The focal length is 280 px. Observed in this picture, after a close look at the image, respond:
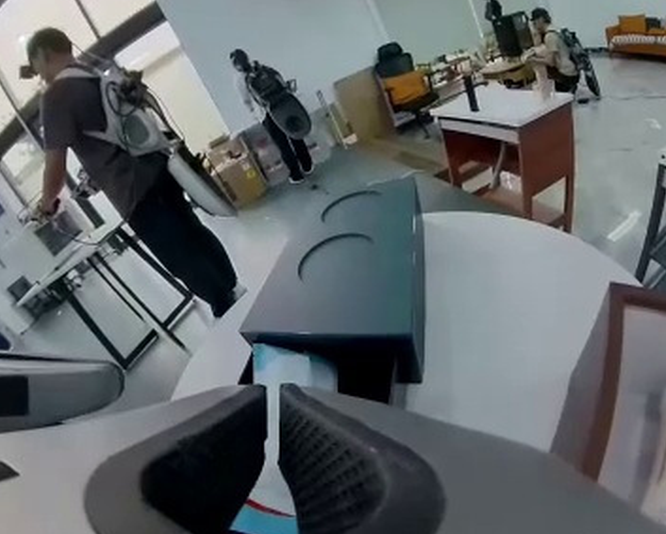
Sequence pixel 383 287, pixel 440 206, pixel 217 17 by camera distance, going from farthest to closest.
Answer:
pixel 217 17, pixel 440 206, pixel 383 287

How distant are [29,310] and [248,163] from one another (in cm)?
403.2

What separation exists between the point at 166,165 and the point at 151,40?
130.95 inches

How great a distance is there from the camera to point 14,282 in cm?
274.5

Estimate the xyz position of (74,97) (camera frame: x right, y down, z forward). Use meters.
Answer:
(-0.965, -0.658, 0.705)

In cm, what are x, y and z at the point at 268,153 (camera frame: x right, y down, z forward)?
(-72.0, -133.0, 313.3)

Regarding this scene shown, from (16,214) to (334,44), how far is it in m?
5.44

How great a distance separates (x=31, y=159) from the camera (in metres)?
2.65

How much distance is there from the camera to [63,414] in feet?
0.31

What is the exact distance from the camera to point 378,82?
3.58 meters

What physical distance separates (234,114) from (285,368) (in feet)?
12.39

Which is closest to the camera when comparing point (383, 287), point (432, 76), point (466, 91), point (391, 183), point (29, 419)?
point (29, 419)

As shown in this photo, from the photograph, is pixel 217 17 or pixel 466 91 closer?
pixel 466 91

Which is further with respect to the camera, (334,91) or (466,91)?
(334,91)

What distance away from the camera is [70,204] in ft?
4.12

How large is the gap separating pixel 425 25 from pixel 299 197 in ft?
11.21

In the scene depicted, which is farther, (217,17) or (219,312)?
(217,17)

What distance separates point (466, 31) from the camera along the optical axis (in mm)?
3626

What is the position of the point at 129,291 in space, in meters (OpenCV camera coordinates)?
(-1.114, 0.155, 1.331)

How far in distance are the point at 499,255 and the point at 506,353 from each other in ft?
0.41

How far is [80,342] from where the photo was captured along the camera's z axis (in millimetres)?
1967

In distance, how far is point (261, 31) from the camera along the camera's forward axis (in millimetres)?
2829

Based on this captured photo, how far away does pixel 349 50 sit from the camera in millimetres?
3280
